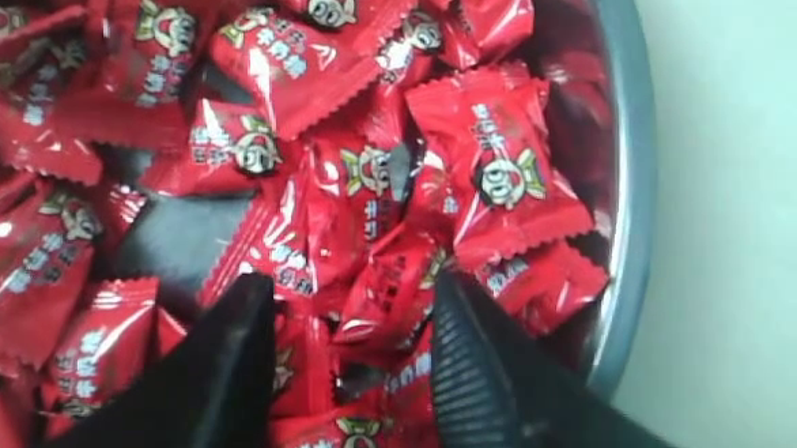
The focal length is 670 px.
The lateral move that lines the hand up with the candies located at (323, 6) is 0.7 centimetres left.
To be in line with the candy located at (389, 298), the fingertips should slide 0.7 centimetres right.
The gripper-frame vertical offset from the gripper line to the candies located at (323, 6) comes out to 4.8 centimetres up.
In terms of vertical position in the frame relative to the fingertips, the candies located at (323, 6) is further up.
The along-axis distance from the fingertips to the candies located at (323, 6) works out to 5.0 centimetres.
